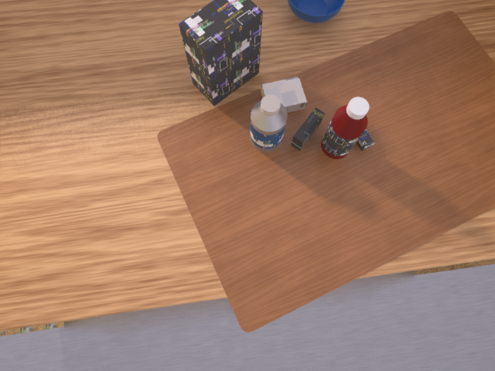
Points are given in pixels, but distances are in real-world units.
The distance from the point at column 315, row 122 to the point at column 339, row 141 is 66 mm.
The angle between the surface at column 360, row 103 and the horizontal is 0°.
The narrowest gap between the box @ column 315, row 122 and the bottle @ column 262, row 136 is 17 mm.
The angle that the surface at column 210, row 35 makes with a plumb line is 90°.
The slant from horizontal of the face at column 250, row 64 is 90°.
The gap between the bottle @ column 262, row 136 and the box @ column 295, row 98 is 12 mm.
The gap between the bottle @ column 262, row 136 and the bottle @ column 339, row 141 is 71 mm.
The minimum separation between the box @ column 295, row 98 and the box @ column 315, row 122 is 22 mm.
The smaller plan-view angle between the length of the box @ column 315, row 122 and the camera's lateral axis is 54°.
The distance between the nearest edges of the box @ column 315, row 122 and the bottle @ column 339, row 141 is 19 mm.
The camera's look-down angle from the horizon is 73°.
